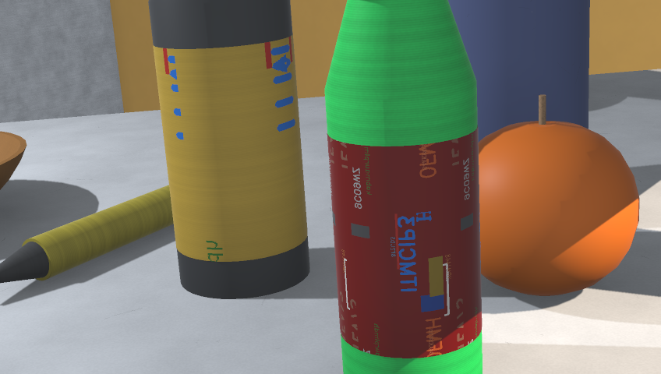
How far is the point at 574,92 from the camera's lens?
15.55 inches

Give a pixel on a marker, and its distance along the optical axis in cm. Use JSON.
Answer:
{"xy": [89, 238], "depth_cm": 39.2}

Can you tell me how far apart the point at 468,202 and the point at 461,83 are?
3.3 centimetres

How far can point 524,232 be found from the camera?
1.006 ft

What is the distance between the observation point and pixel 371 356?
0.267m

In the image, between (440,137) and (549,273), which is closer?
(440,137)

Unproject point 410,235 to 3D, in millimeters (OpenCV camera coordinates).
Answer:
(22, 13, 252)

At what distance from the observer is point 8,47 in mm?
3384

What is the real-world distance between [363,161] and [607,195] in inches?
3.93

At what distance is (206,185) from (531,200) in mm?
116

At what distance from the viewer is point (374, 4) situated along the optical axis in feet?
0.803

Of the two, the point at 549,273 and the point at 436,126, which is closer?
the point at 436,126

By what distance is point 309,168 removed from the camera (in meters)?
0.528

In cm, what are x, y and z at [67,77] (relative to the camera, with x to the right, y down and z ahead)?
(-101.3, -42.2, 360.9)

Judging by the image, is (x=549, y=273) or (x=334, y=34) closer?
(x=549, y=273)

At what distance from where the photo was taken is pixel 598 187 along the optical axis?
1.005 ft

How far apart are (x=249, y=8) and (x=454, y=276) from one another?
0.411 feet

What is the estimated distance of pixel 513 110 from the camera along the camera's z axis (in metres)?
0.385
